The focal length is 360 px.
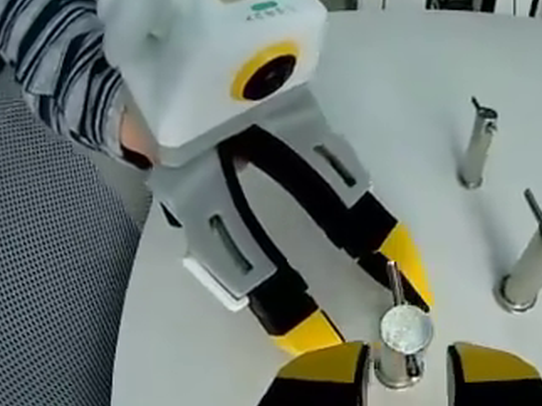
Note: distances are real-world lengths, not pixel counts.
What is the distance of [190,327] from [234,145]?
0.115 m

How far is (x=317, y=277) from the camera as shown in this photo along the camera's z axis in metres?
0.207

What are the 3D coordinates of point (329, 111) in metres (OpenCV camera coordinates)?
(0.051, -0.082, 0.310)

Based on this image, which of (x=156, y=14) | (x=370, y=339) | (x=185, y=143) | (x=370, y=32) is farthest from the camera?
(x=370, y=32)

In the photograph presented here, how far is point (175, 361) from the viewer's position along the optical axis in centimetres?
19.3

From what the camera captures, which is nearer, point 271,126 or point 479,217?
point 271,126

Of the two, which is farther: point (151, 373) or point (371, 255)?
point (151, 373)

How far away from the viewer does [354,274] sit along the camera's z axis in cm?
20.3

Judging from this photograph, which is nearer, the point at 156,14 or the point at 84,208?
the point at 156,14

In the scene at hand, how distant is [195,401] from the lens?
0.175 meters

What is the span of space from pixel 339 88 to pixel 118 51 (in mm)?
264

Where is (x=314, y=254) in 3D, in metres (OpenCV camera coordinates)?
(0.026, 0.032, 0.219)

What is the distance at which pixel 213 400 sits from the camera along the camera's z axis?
0.568ft

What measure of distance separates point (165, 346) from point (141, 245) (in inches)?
3.26

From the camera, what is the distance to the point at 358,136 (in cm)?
28.1

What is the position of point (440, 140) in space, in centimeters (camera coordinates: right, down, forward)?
(13.5, -5.1, 25.9)

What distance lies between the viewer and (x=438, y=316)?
6.76 inches

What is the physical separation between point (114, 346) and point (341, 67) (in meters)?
0.343

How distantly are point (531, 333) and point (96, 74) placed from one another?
26.5 cm

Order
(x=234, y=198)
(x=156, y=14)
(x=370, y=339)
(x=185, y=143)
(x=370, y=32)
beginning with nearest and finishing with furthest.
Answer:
(x=156, y=14), (x=185, y=143), (x=234, y=198), (x=370, y=339), (x=370, y=32)

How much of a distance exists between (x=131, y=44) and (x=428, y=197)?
0.203 meters

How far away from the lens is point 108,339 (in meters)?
0.239

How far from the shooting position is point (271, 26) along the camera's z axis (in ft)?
0.315
